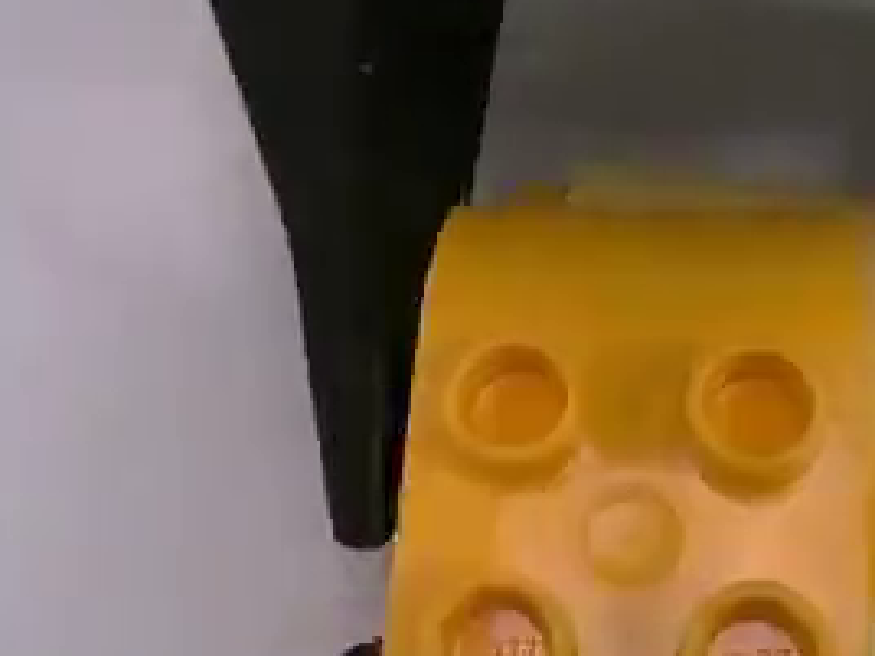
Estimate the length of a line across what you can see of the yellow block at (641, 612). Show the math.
Actual size ≈ 3.1 cm
Edges: (394, 586), (868, 637)
Size in pixels = sqrt((868 - 394)^2 + (637 - 586)^2) = 477 px
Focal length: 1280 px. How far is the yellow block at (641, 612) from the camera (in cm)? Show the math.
Depth = focal length * actual size / size in pixels = 1280 * 3.1 / 477 = 8.3 cm
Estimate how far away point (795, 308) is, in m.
0.09
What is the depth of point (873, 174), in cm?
15.7
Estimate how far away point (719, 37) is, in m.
0.17
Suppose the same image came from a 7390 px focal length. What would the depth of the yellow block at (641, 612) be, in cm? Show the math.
Depth = focal length * actual size / size in pixels = 7390 * 3.1 / 477 = 48.0 cm
